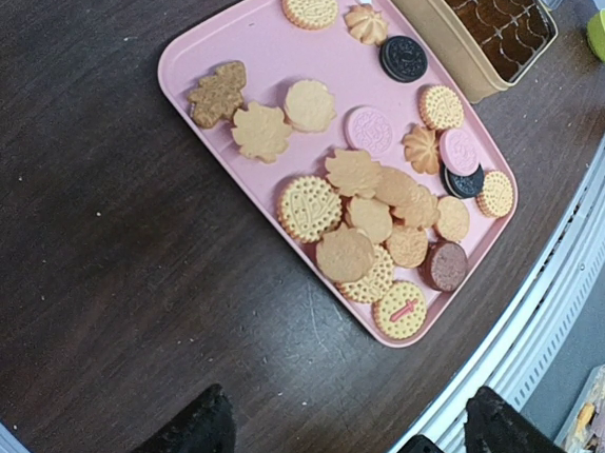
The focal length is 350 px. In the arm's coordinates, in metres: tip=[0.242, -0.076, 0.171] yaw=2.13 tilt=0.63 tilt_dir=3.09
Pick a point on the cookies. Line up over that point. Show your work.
Cookies: at (369, 209)
Where the gripper would land: (261, 314)
Gap right in the picture ≈ 0.077 m
Gap up in the picture ≈ 0.078 m
Picture right, in the arm's axes = (cos(yaw), sin(yaw)) = (cos(2.13), sin(2.13)) = (-0.531, 0.848)
Picture up, in the arm's axes = (-sin(yaw), cos(yaw)) = (-0.848, -0.531)
Move = gap right × picture right + gap up × picture up = 0.077 × (-0.531, 0.848) + 0.078 × (-0.848, -0.531) = (-0.107, 0.024) m
New position = tip + move = (0.242, -0.076) + (-0.107, 0.024) = (0.135, -0.052) m
Length of the move = √((-0.107)² + 0.024²) = 0.110 m
Lined up already (within 0.02 m)? 0.110 ≥ 0.02, so no
